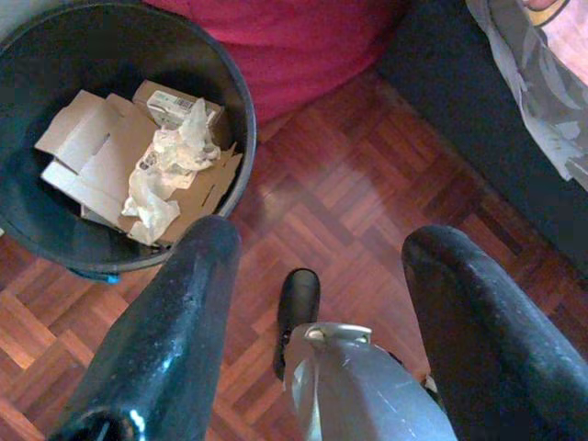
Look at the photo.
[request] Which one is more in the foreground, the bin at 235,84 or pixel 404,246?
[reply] pixel 404,246
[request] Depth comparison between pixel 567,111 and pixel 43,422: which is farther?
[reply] pixel 43,422
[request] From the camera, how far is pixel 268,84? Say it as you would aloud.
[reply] fifty-eight centimetres
